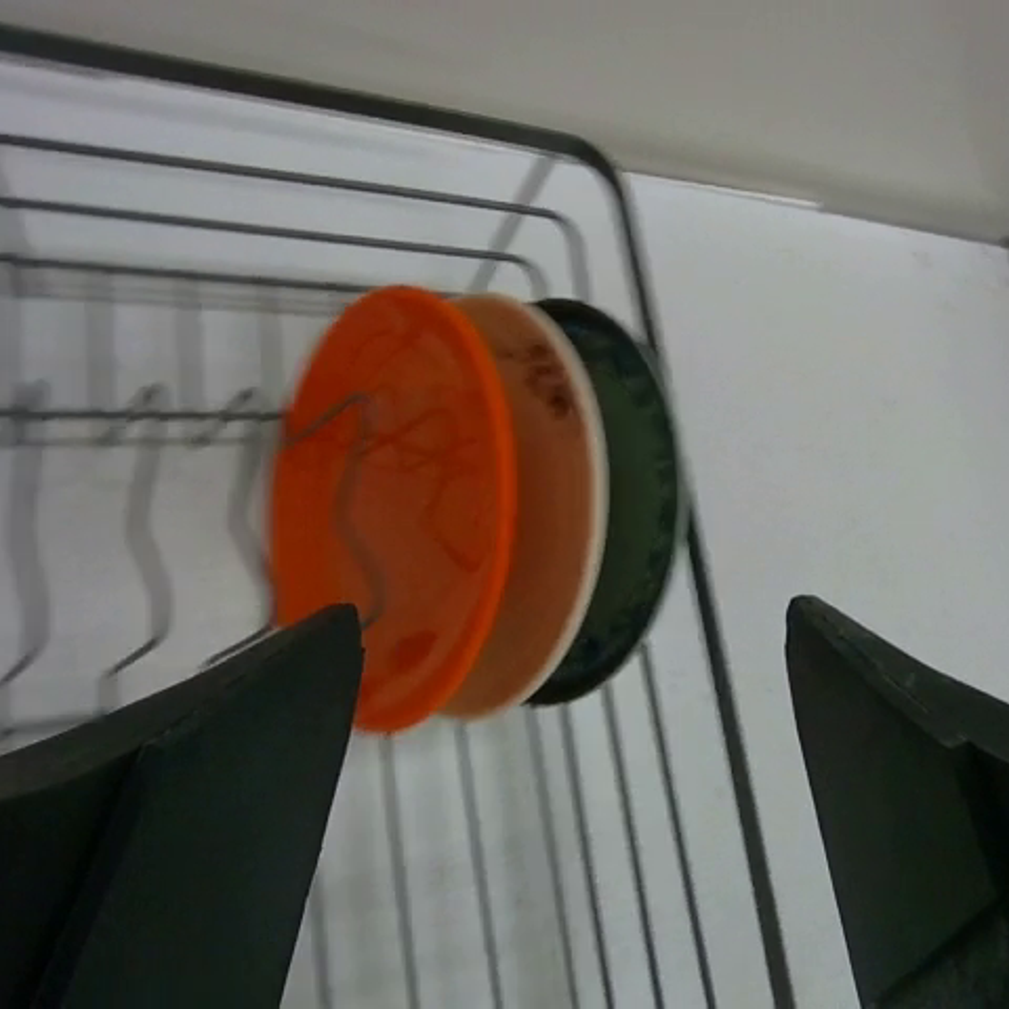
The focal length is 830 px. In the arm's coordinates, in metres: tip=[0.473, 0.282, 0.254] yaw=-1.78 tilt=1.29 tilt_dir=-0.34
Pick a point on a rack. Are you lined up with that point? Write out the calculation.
Rack: pixel (131, 295)
Going straight down, the gripper lands at: (416, 714)
Gap right in the picture ≈ -0.114 m
Gap up in the picture ≈ 0.172 m
Picture right, in the arm's axes = (cos(yaw), sin(yaw)) = (cos(-1.78), sin(-1.78)) = (-0.208, -0.978)
Picture up, in the arm's axes = (-sin(yaw), cos(yaw)) = (0.978, -0.208)
Move = gap right * picture right + gap up * picture up = -0.114 * (-0.208, -0.978) + 0.172 * (0.978, -0.208) = (0.192, 0.076) m
Target = tip + move = (0.473, 0.282) + (0.192, 0.076) = (0.665, 0.358) m
Distance to move = sqrt(0.192^2 + 0.076^2) = 0.206 m
Lined up (within 0.02 m)? 0.206 >= 0.02, so no
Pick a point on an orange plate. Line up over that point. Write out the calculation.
Orange plate: pixel (394, 503)
Going straight down, the gripper lands at: (416, 714)
Gap right in the picture ≈ -0.013 m
Gap up in the picture ≈ 0.067 m
Picture right, in the arm's axes = (cos(yaw), sin(yaw)) = (cos(-1.78), sin(-1.78)) = (-0.208, -0.978)
Picture up, in the arm's axes = (-sin(yaw), cos(yaw)) = (0.978, -0.208)
Move = gap right * picture right + gap up * picture up = -0.013 * (-0.208, -0.978) + 0.067 * (0.978, -0.208) = (0.068, -0.001) m
Target = tip + move = (0.473, 0.282) + (0.068, -0.001) = (0.541, 0.281) m
Distance to move = sqrt(0.068^2 + (-0.001)^2) = 0.068 m
Lined up already (within 0.02 m)? 0.068 >= 0.02, so no
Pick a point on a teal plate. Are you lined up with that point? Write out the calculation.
Teal plate: pixel (646, 520)
Going straight down, the gripper lands at: (416, 714)
Gap right in the picture ≈ 0.063 m
Gap up in the picture ≈ 0.063 m
Picture right, in the arm's axes = (cos(yaw), sin(yaw)) = (cos(-1.78), sin(-1.78)) = (-0.208, -0.978)
Picture up, in the arm's axes = (-sin(yaw), cos(yaw)) = (0.978, -0.208)
Move = gap right * picture right + gap up * picture up = 0.063 * (-0.208, -0.978) + 0.063 * (0.978, -0.208) = (0.049, -0.075) m
Target = tip + move = (0.473, 0.282) + (0.049, -0.075) = (0.522, 0.207) m
Distance to move = sqrt(0.049^2 + (-0.075)^2) = 0.090 m
Lined up (within 0.02 m)? 0.090 >= 0.02, so no
